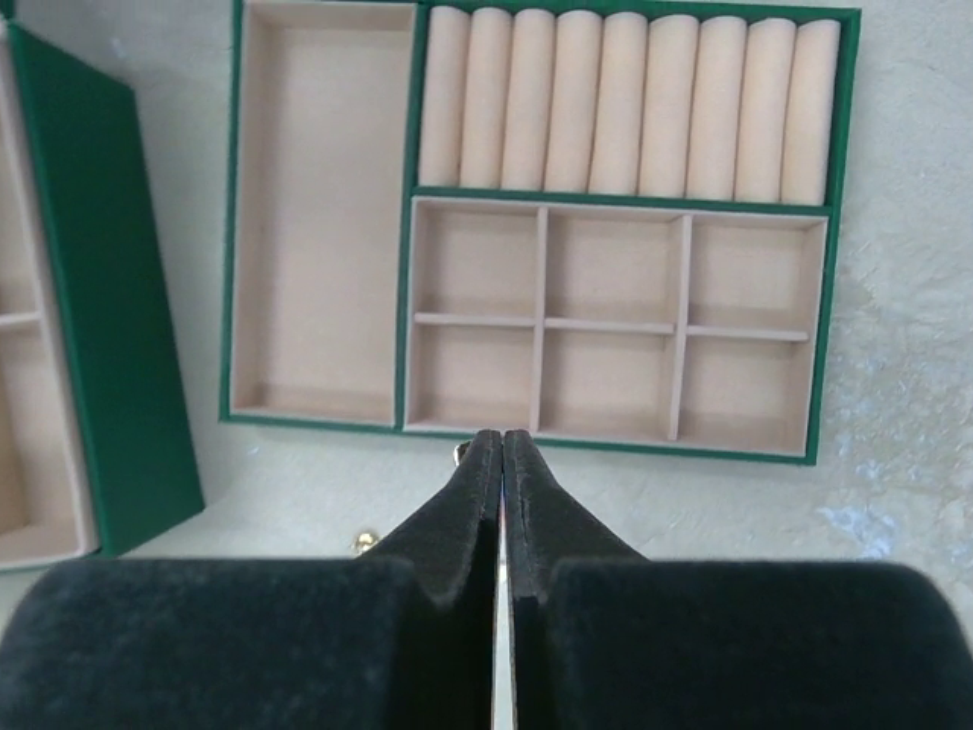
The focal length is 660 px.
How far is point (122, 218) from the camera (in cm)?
24.0
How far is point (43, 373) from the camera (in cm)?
26.3
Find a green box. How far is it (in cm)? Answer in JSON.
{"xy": [450, 311], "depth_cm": 25.1}
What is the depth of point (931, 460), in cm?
24.9
